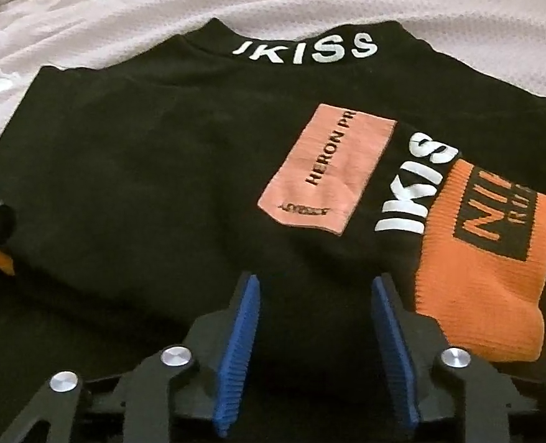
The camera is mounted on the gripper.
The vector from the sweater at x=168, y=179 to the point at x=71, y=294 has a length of 69 millimetres.
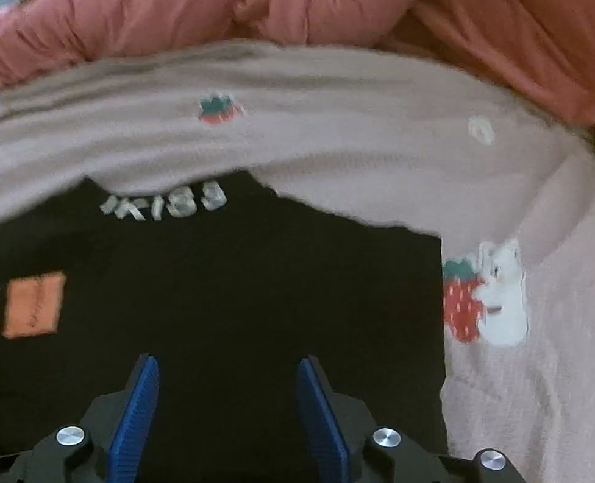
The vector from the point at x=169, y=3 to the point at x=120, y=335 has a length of 424 millimetres.
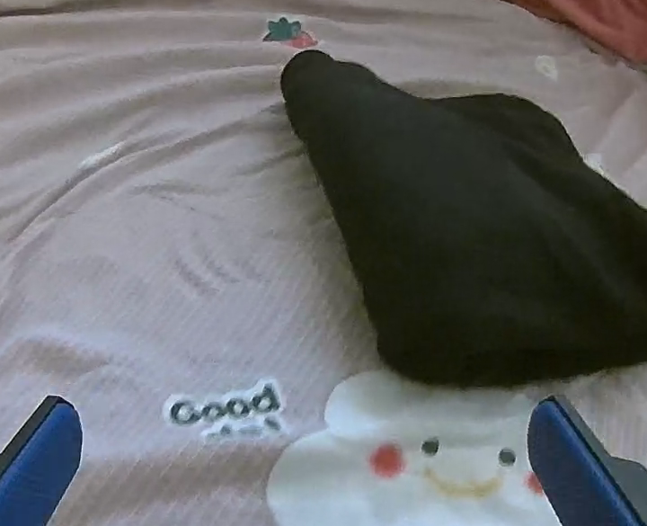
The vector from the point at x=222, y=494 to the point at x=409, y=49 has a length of 468 millimetres.
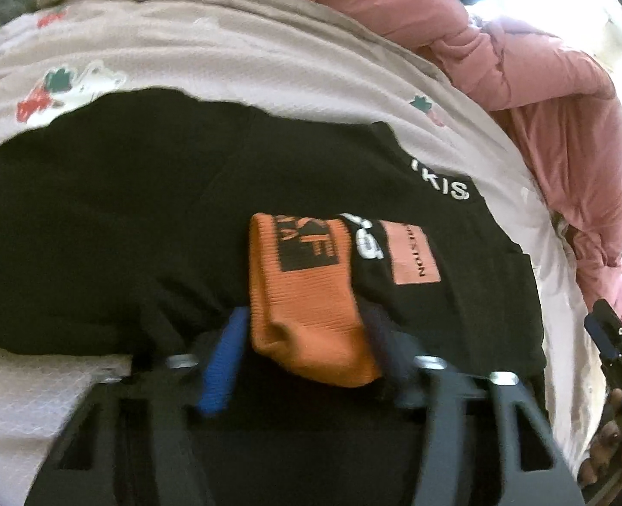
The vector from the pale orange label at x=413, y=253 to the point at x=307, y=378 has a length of 108 millimetres.
